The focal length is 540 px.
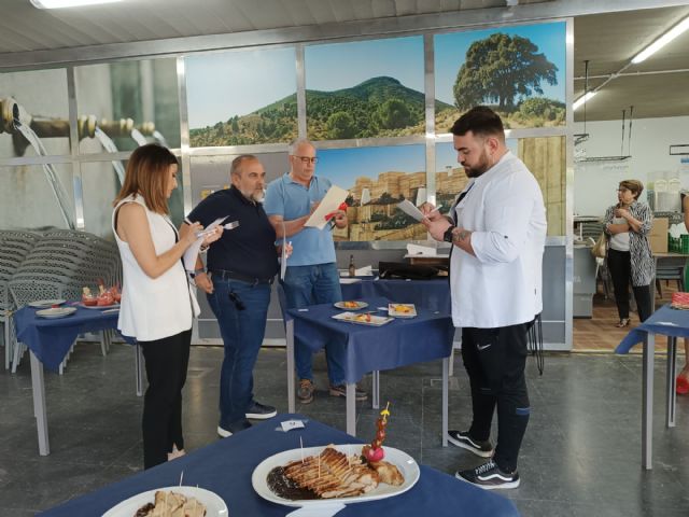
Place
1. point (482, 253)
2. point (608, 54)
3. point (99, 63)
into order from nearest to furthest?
point (482, 253), point (99, 63), point (608, 54)

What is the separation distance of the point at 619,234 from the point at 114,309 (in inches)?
224

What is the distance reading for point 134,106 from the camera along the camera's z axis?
20.7 ft

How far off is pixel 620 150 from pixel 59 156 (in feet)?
45.3

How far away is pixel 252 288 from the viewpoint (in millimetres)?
3338

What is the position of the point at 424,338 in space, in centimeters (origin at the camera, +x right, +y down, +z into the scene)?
(45, 45, 302)

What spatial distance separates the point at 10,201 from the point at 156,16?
306cm

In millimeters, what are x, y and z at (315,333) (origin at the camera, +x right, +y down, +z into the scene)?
(-164, 431, 3111)

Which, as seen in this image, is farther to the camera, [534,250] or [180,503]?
[534,250]

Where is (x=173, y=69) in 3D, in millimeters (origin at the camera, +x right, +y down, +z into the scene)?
(-1934, -2142, 6117)

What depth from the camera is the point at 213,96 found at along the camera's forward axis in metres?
6.05

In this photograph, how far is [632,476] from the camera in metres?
2.86

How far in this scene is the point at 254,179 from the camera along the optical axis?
333 centimetres

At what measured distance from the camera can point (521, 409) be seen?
2691 mm

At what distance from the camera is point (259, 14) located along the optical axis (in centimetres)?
543

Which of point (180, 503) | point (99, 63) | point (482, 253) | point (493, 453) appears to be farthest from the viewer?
point (99, 63)

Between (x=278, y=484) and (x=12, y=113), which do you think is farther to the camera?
(x=12, y=113)

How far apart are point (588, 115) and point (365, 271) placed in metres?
11.8

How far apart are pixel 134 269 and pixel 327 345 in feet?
3.85

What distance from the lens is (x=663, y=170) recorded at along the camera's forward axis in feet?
46.8

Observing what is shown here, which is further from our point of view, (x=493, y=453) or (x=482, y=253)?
(x=493, y=453)

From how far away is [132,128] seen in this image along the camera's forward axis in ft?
20.8

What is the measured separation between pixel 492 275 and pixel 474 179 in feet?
1.66
